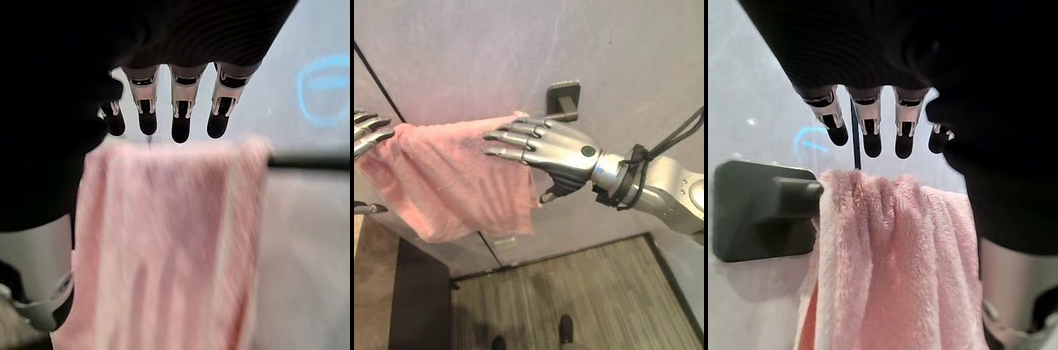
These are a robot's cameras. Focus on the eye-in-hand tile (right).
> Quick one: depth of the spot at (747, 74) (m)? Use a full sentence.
The spot at (747, 74) has a depth from the camera of 0.196m.
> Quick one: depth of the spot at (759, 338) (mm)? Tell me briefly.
The spot at (759, 338) is at a depth of 153mm.
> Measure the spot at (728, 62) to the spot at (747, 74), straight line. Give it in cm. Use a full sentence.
As the crow flies, the spot at (728, 62) to the spot at (747, 74) is 1.4cm.
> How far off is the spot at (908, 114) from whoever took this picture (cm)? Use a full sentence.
The estimated depth of the spot at (908, 114) from the camera is 13.5cm.
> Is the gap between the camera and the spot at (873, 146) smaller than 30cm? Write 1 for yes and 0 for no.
1
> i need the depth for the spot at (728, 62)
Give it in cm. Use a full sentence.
Along the camera's viewing axis, the spot at (728, 62) is 18.9cm out.
